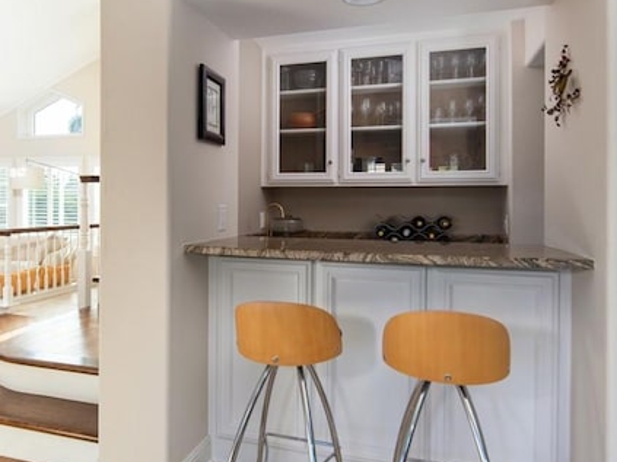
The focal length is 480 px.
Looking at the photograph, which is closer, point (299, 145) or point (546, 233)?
point (546, 233)

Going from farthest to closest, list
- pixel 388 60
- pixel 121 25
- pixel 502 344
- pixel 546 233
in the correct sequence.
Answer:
pixel 388 60
pixel 546 233
pixel 121 25
pixel 502 344

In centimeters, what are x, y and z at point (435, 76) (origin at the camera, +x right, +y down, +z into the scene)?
(81, -101, 316)

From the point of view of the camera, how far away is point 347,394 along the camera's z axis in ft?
7.29

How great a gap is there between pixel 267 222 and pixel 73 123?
5484 mm

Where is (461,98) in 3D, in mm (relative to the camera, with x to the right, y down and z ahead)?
(985, -870, 3192)

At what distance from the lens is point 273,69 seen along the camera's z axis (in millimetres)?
3256

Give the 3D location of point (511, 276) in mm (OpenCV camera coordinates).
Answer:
(808, 178, 2036)

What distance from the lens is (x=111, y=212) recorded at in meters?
2.03

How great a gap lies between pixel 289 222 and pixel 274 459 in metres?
1.62

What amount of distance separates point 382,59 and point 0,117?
7256 millimetres

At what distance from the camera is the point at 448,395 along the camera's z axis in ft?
7.02

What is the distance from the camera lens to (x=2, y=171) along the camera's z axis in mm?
7604

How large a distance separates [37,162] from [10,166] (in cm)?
61

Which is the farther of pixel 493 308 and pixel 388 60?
pixel 388 60

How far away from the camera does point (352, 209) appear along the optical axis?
3765 mm

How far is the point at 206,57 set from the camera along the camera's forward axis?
2274 mm

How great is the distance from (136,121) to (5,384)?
1.90 m

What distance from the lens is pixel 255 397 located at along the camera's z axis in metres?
1.82

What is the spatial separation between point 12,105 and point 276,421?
762cm

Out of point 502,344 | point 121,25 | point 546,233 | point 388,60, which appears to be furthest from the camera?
point 388,60

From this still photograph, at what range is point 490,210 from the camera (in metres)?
3.59

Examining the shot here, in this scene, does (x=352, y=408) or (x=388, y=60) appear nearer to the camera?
(x=352, y=408)
